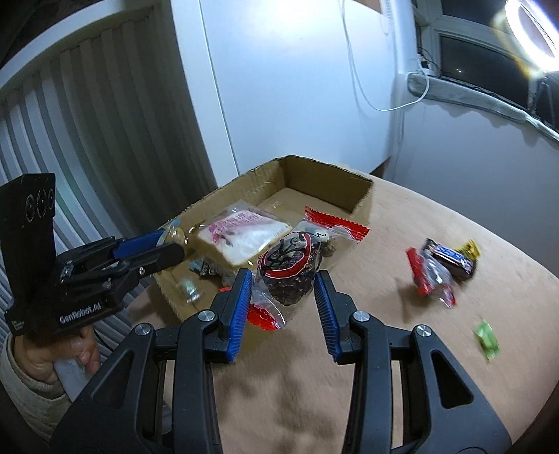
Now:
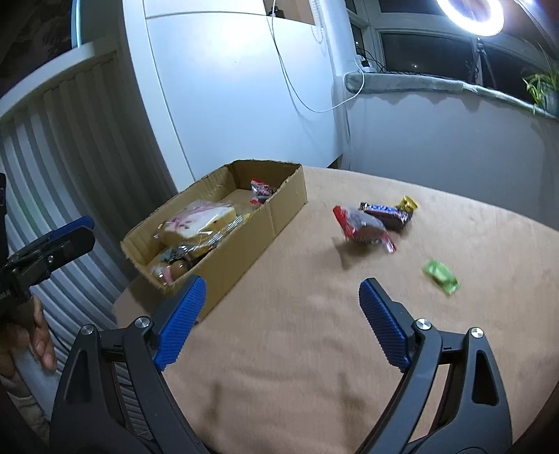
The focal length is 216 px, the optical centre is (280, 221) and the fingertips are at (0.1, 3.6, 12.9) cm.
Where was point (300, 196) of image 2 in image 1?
[366, 218]
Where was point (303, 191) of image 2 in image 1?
[368, 212]
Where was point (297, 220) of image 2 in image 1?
[359, 246]
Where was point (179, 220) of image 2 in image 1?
[219, 230]
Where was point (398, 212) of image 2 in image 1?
[464, 260]
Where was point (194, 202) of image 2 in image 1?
[236, 203]
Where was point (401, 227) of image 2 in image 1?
[464, 279]
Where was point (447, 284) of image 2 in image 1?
[489, 349]
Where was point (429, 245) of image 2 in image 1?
[482, 302]
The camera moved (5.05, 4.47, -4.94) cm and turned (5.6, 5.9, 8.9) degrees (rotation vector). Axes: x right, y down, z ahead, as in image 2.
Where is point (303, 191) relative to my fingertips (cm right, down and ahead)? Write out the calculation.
Match in image 1: (368, 212)
Lens distortion: too large to triangulate
Depth by eye ≈ 32.7 cm
Right of the camera = (x − centre x) × depth / focal length = (303 − 280) × 32.7 / 216 = 3.5 cm
Down from the camera = (y − centre y) × depth / focal length = (191 − 221) × 32.7 / 216 = -4.5 cm
From the fingertips = (right, down, depth) − fingertips = (3.5, -4.5, 32.7) − (0.1, 3.6, 12.9) = (3.4, -8.1, 19.8) cm
Would closing now pinch that exact spot? no
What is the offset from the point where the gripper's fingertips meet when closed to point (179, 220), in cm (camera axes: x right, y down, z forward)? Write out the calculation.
Match in image 1: (219, 230)
Lens distortion: small
Without the rotation = (219, 230) rotated by (-5.6, -5.9, -8.9) degrees = (197, 264)
Parallax in y = 264 − 220 = 44 px
Pixels from centre = 264 − 221 = 43 px
Depth = (focal length × move down − pixels from centre × move ahead) / parallax = (216 × 4.47 − 43 × (-4.94)) / 44 = (965.52 − (-212.42)) / 44 = 1177.94 / 44 = 26.8 cm
Right of the camera ≈ -13.5 cm
Down from the camera ≈ -0.2 cm
From the fingertips = (right, down, depth) − fingertips = (-13.5, -0.2, 26.8) − (0.1, 3.6, 12.9) = (-13.6, -3.8, 13.9) cm
Would closing now pinch that exact spot? no
